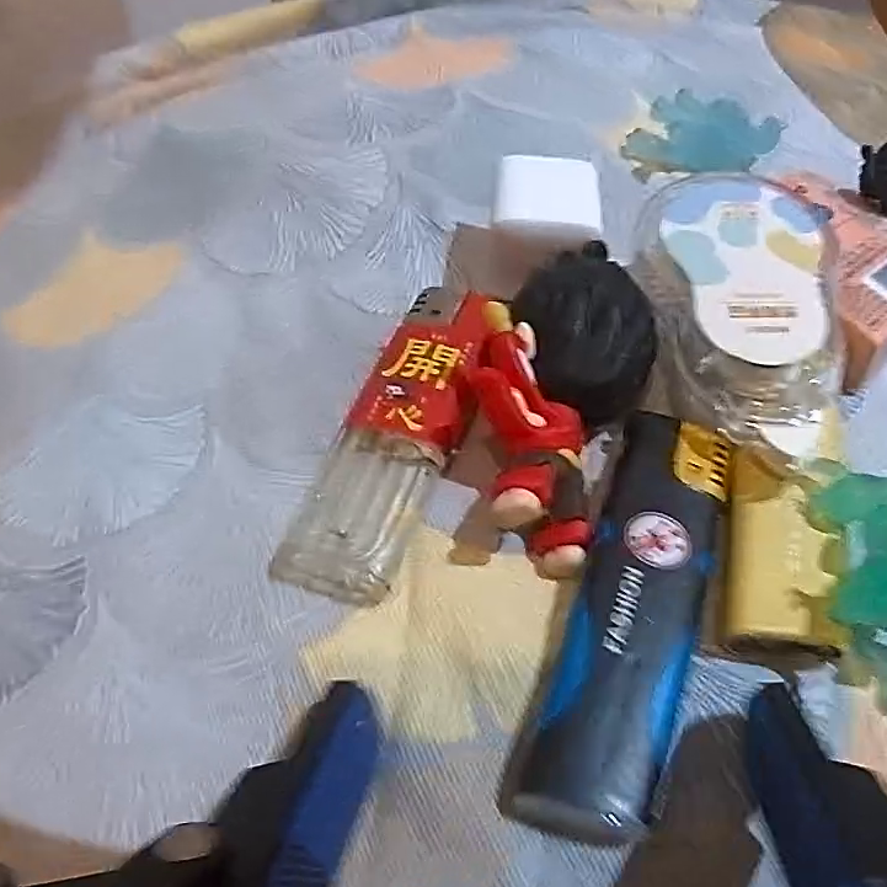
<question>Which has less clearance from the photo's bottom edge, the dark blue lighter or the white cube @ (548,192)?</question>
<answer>the dark blue lighter</answer>
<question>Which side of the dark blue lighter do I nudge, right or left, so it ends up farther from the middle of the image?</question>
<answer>left</answer>
